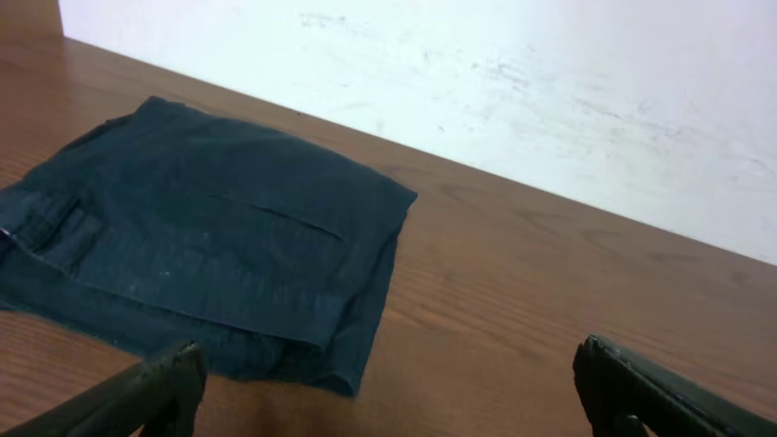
If we only count the gripper's forward direction, how far is the black garment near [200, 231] from the fingertips in centimetres? No need to be exact. Number only.
Answer:
17
How far to the left or right of where the gripper is pointing is the black garment in centimetres? No need to be exact. Number only. Positive means left.
Answer:
13
